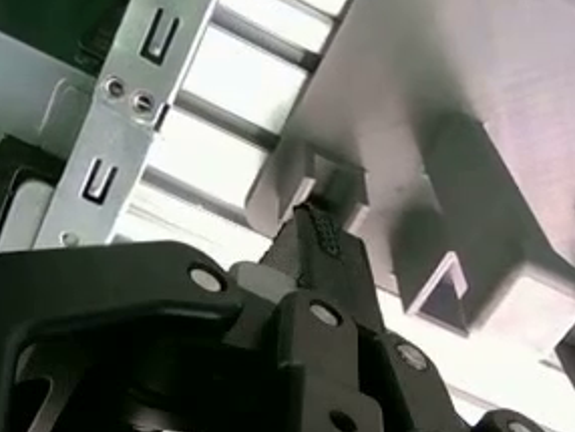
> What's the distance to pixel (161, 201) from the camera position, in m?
~0.378 metres
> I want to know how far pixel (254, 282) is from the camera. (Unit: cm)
~13.5 centimetres
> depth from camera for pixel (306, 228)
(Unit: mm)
~159 millimetres
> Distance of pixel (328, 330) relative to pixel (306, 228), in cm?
~4.3 centimetres
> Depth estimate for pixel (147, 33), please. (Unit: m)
~0.174 metres
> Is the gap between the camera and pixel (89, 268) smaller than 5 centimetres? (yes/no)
No
